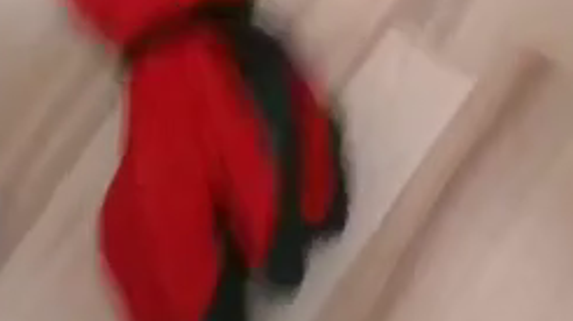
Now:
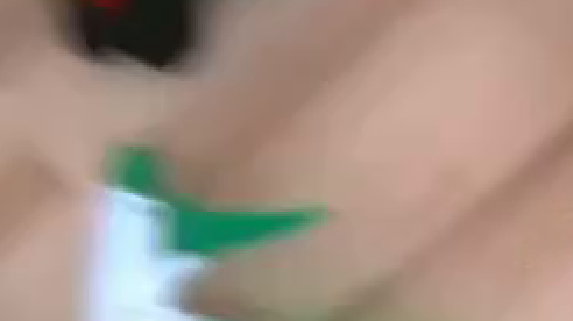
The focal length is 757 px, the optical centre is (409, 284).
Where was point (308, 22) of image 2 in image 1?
[344, 307]
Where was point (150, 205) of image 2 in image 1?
out of view
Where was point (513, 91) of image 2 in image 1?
[531, 311]
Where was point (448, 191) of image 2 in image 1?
out of view
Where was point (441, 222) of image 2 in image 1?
out of view
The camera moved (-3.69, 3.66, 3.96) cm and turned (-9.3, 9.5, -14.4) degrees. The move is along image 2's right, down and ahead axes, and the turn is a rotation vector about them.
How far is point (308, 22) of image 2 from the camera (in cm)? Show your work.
Same point in image 1: (344, 307)
Lens distortion: small
Without the rotation = (344, 307) rotated by (9.3, -9.5, 14.4) degrees = (226, 150)
Shift in y = 150 − 22 = 128 px
Pixels from centre = 150 − 284 = -134 px
Depth = (focal length × move down − pixels from centre × move ahead) / shift = (757 × 3.66 − (-134) × 3.96) / 128 = (2770.62 − (-530.64)) / 128 = 3301.26 / 128 = 25.8 cm
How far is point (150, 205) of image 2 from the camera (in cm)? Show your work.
Same point in image 1: out of view, so can't triangulate
Depth by eye ≈ 23.7 cm
